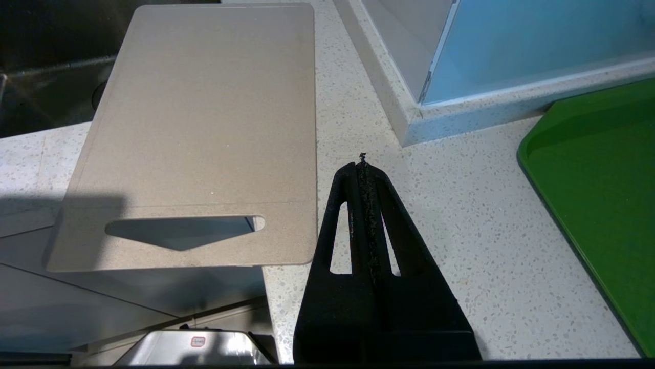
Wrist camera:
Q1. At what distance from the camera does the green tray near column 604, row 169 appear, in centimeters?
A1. approx. 34.4 centimeters

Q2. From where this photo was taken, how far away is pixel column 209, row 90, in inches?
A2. approx. 15.6 inches

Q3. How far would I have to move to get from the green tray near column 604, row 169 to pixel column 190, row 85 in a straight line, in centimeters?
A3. approx. 47.4 centimeters

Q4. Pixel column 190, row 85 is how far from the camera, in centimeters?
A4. approx. 40.1 centimeters

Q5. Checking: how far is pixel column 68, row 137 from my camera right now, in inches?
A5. approx. 14.7 inches

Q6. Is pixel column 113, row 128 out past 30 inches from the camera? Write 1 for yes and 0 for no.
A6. 0

